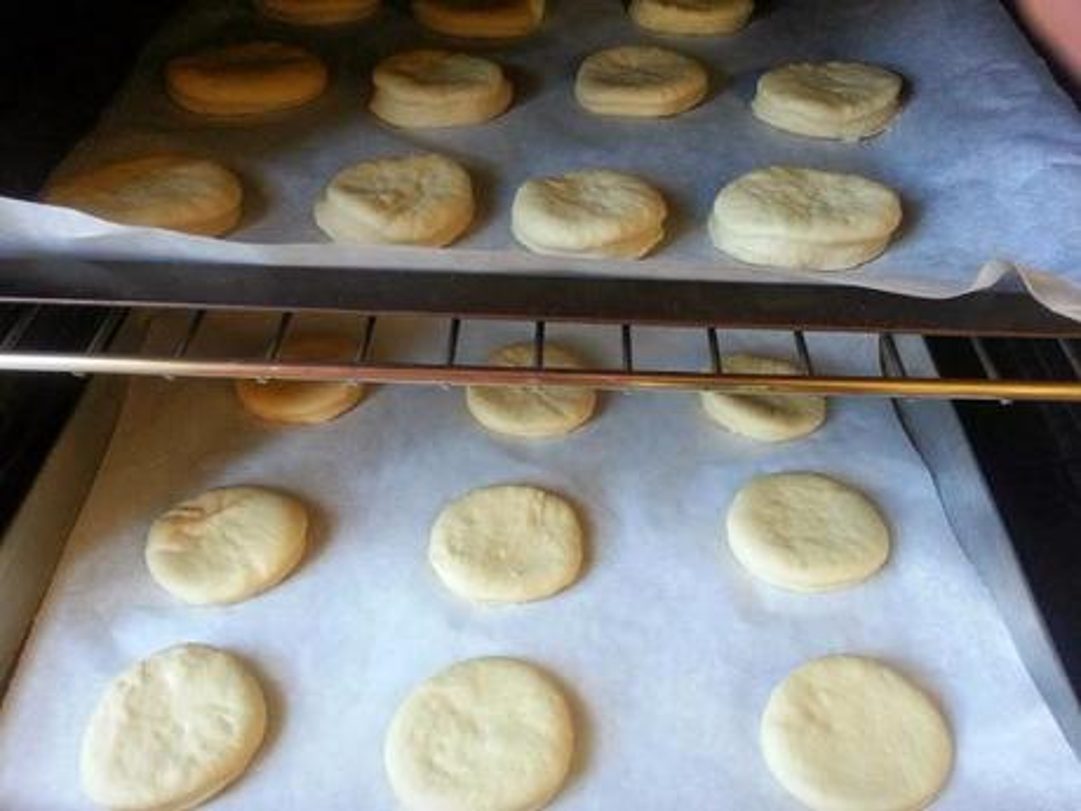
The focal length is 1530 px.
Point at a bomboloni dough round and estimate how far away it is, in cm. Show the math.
Position in the image: (156, 193)
Endpoints: (45, 189), (240, 198)
Apparent size = sqrt((240 - 45)^2 + (198 - 189)^2) = 195 px
Real size ≈ 8.1 cm
Distance = focal length * real size / apparent size = 1530 * 8.1 / 195 = 63.6 cm
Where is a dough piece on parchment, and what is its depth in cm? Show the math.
Position in the image: (856, 736)
Endpoints: (767, 711), (950, 765)
Apparent size = sqrt((950 - 767)^2 + (765 - 711)^2) = 191 px
Real size ≈ 7.0 cm
Distance = focal length * real size / apparent size = 1530 * 7.0 / 191 = 56.1 cm
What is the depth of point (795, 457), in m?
0.665
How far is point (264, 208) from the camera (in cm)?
65.6
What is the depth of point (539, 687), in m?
0.576
